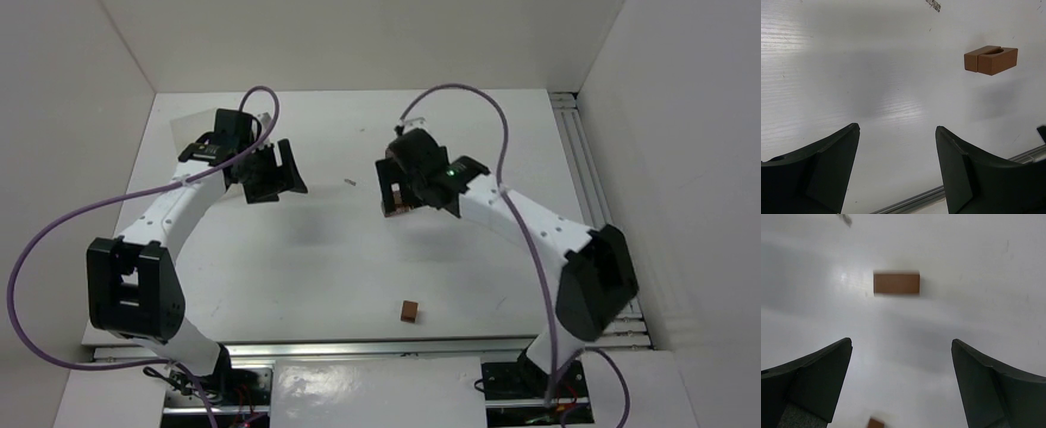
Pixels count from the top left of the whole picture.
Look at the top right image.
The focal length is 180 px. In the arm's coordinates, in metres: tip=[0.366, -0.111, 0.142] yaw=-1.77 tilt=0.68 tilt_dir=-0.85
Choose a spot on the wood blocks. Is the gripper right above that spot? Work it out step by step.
Wood blocks: at (990, 62)
Spot straight below the gripper: (861, 92)
Error right in the picture: about 0.195 m
Error up in the picture: about 0.040 m
Picture right, in the arm's axes = (cos(yaw), sin(yaw)) = (cos(-1.77), sin(-1.77)) = (-0.198, -0.980)
Picture up, in the arm's axes = (-sin(yaw), cos(yaw)) = (0.980, -0.198)
Move = error right * picture right + error up * picture up = 0.195 * (-0.198, -0.980) + 0.040 * (0.980, -0.198) = (0.001, -0.199) m
Goal = tip + move = (0.366, -0.111) + (0.001, -0.199) = (0.367, -0.310) m
Distance to move = sqrt(0.001^2 + (-0.199)^2) = 0.199 m
Lined up (within 0.02 m)? 0.199 >= 0.02, so no
